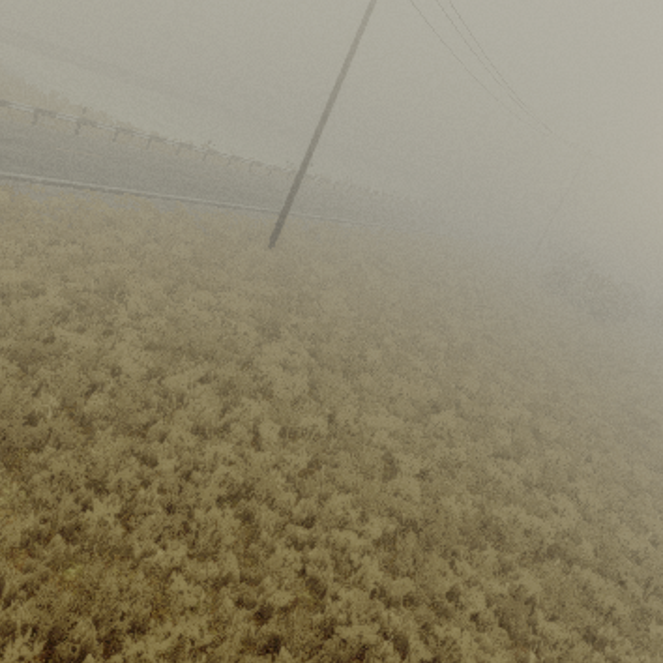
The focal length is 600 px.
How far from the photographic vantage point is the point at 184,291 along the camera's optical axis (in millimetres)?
17008

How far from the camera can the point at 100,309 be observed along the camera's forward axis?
528 inches

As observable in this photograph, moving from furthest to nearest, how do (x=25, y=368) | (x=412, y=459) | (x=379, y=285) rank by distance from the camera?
1. (x=379, y=285)
2. (x=412, y=459)
3. (x=25, y=368)

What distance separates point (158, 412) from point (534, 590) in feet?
23.7

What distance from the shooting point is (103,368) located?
11859mm

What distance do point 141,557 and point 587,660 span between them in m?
6.60

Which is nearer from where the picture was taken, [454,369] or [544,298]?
[454,369]

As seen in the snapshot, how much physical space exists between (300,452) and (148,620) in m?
4.25

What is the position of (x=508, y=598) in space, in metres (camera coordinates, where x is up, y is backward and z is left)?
(-4.30, -10.19, -2.96)

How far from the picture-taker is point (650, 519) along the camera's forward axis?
46.1 ft

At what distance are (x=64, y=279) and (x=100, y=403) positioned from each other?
19.0 ft

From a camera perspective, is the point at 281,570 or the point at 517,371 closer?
the point at 281,570

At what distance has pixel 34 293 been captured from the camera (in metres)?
13.6

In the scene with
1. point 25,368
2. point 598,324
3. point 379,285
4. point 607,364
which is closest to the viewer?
point 25,368

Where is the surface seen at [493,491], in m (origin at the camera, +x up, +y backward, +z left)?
(-3.35, -13.04, -3.52)

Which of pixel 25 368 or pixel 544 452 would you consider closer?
pixel 25 368

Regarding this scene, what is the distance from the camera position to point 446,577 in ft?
32.7

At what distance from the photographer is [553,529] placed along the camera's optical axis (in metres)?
11.8

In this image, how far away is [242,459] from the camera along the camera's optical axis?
10816mm
